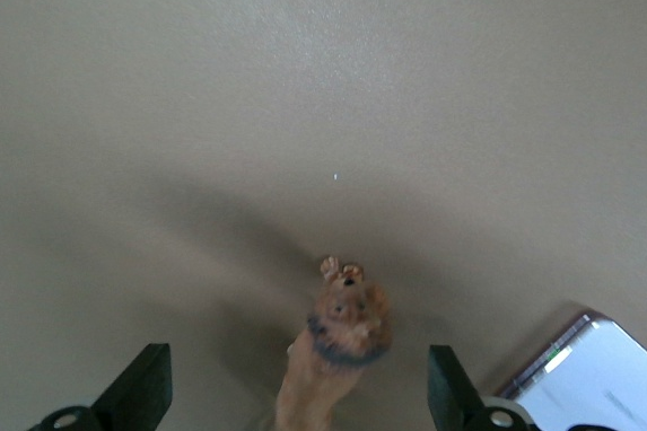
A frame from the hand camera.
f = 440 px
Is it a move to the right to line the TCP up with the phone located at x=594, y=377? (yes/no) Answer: Yes.
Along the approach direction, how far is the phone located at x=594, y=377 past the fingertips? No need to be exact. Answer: Roughly 6 cm.
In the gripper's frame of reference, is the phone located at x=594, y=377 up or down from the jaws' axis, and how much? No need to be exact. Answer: 4 cm down.
